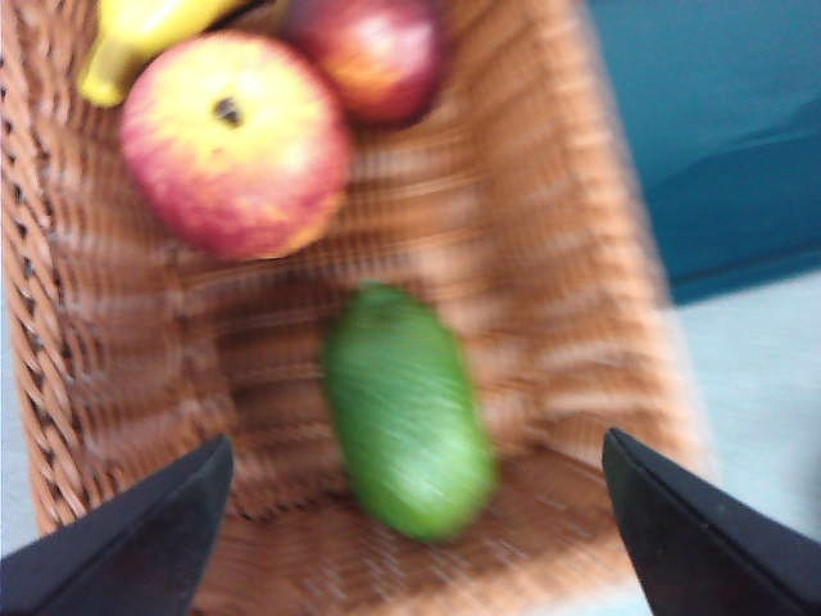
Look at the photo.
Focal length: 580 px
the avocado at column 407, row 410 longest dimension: 9.0 cm.
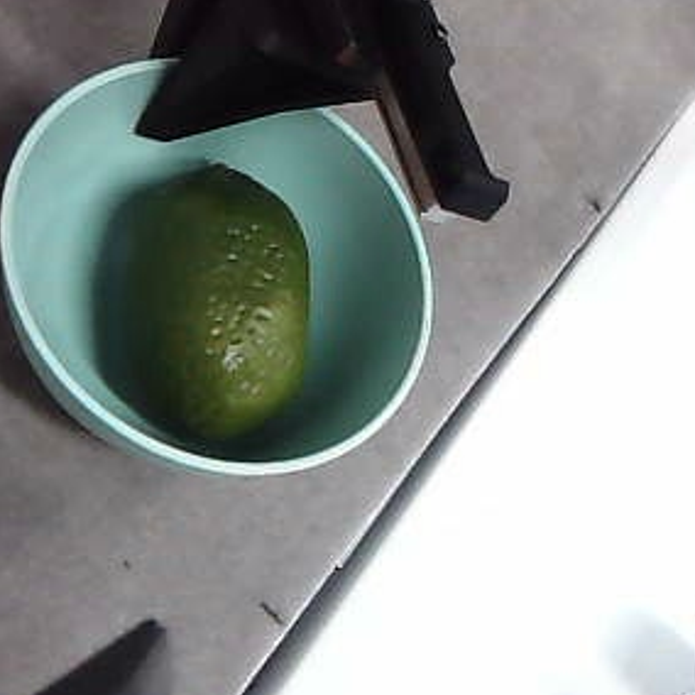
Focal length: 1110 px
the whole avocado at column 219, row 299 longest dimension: 7.8 cm.
